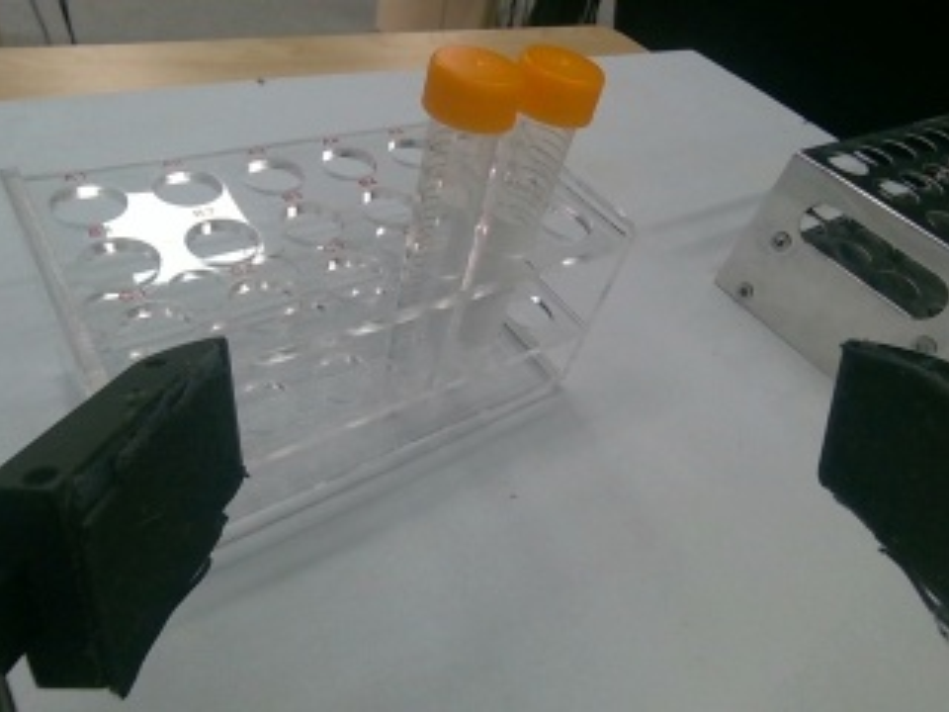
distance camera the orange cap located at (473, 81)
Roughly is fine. Its depth is about 5 in.
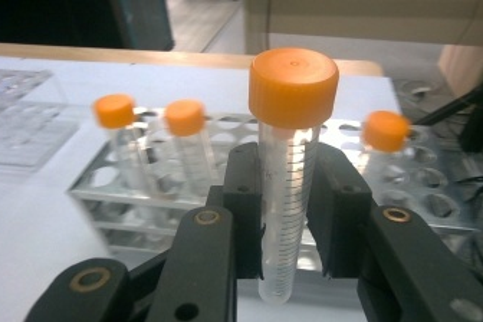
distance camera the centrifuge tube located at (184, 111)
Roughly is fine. Its depth is about 6 in.
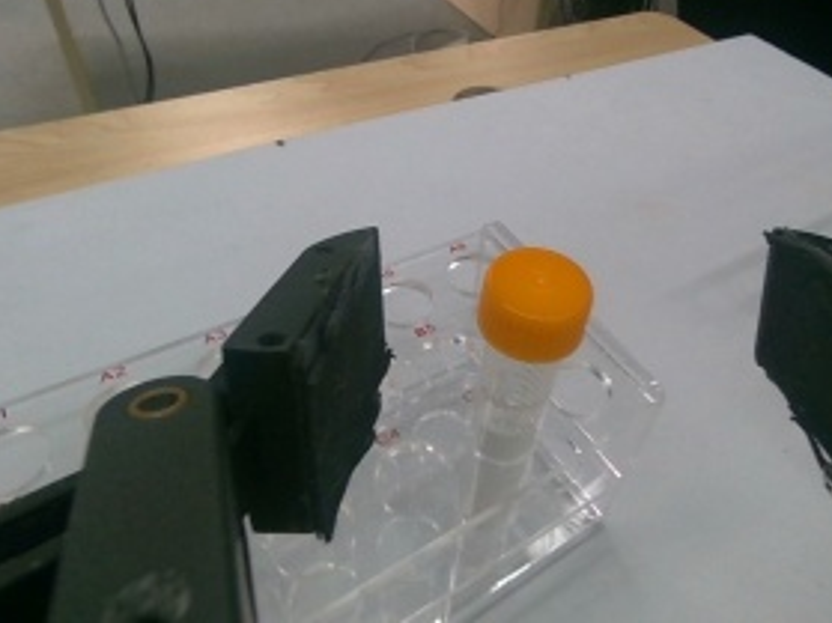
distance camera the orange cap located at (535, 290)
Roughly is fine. Its depth is about 5 in.
